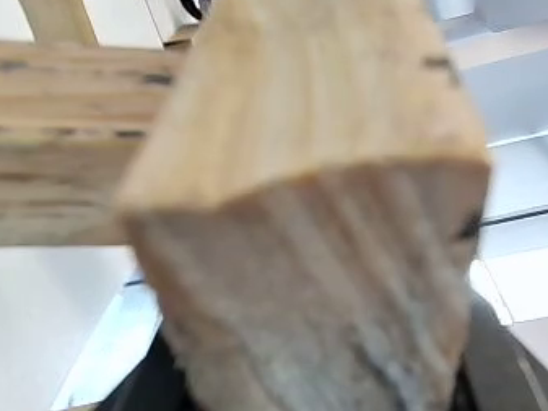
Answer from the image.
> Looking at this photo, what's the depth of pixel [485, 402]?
Roughly 5.6 cm.
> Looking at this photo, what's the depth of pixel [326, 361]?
Roughly 5.5 cm.
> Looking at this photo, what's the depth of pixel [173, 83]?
Roughly 7.0 cm.
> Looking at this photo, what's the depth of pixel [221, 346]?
Roughly 5.4 cm.
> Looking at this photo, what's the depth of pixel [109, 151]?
Roughly 6.3 cm.
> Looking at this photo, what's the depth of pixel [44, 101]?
Roughly 6.7 cm.
